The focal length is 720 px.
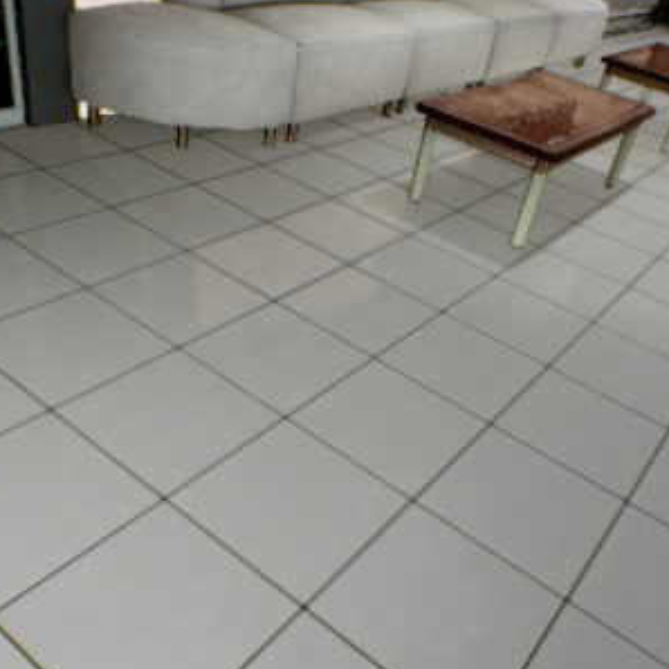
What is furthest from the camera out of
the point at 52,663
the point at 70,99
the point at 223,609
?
the point at 70,99

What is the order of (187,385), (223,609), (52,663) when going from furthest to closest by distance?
(187,385) > (223,609) > (52,663)

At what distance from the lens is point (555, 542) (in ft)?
6.71

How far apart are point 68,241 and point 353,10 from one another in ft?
9.24

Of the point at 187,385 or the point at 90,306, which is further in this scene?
the point at 90,306

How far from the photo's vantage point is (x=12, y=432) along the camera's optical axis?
210cm

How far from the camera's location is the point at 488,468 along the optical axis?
2.26 meters

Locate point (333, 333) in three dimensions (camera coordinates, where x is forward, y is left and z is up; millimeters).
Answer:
(2772, -2, 1)

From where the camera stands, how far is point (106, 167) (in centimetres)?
371

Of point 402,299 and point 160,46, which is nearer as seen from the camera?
point 402,299

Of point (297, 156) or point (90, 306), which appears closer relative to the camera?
point (90, 306)

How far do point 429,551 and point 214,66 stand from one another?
9.30ft

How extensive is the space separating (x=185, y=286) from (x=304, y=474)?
3.60ft

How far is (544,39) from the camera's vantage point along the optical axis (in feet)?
21.4

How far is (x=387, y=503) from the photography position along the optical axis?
208cm

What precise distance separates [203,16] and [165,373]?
238cm

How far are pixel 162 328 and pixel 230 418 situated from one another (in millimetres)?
534

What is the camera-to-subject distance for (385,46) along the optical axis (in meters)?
4.62

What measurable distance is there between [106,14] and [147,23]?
227 mm

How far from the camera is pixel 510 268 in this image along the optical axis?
3474 mm

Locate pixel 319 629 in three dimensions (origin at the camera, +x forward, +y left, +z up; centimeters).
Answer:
(171, 3, -71)

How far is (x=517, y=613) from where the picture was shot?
5.97 ft

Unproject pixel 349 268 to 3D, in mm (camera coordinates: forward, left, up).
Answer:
(3222, -72, 292)
